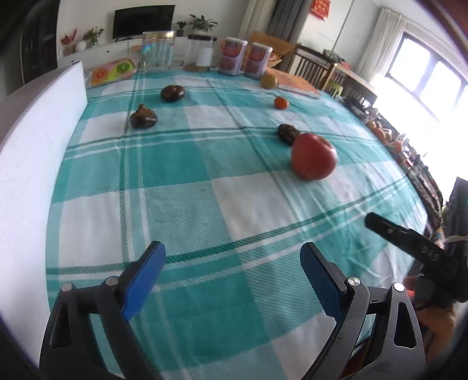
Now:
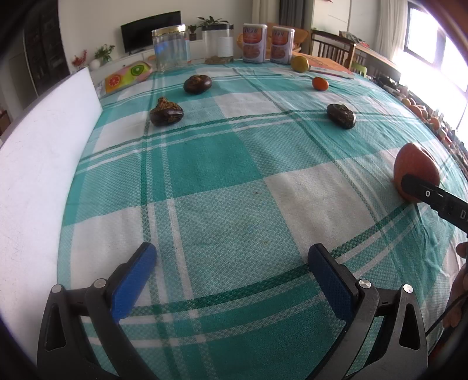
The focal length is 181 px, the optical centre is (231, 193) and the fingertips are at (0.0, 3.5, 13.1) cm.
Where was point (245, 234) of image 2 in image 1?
[192, 217]
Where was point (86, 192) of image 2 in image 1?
[73, 176]
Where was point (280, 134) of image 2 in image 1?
[230, 146]
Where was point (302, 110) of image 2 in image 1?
[255, 127]
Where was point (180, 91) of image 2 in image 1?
[157, 96]
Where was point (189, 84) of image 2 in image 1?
[165, 92]
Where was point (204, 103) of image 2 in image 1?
[175, 111]
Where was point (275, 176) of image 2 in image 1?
[219, 179]
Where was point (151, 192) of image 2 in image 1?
[128, 182]
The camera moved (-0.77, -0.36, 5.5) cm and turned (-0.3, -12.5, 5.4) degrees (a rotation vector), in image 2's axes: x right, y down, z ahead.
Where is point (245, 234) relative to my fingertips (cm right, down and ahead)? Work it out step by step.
In image 1: (192, 217)
Lens distortion: small
Without the rotation = (192, 217) rotated by (0.3, 12.5, -5.4) degrees = (234, 217)
Shift in y = 217 - 234 = -17 px
Pixels from centre = 217 - 193 = 24 px
Depth = (focal length × move down - pixels from centre × move ahead) / shift = (181 × (-0.36) - 24 × 5.5) / (-17) = (-65.16 - 132) / (-17) = -197.16 / (-17) = 11.6 cm
Right of the camera = (x - centre x) × depth / focal length = (245 - 231) × 11.6 / 181 = 0.9 cm
Down from the camera = (y - centre y) × depth / focal length = (234 - 193) × 11.6 / 181 = 2.6 cm
Offset = (right, down, depth) - fingertips = (0.9, 2.6, 11.6) - (0.0, 3.5, 13.1) = (0.9, -0.9, -1.5) cm
Between the fingers? maybe
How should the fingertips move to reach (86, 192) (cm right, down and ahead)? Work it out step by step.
In image 1: (73, 176)
Lens distortion: too large to triangulate
Depth by eye ≈ 14.0 cm
Right of the camera ≈ -14.8 cm
Down from the camera ≈ -0.1 cm
Offset = (right, down, depth) - fingertips = (-14.8, -0.1, 14.0) - (0.0, 3.5, 13.1) = (-14.8, -3.6, 0.9) cm
Between the fingers? no
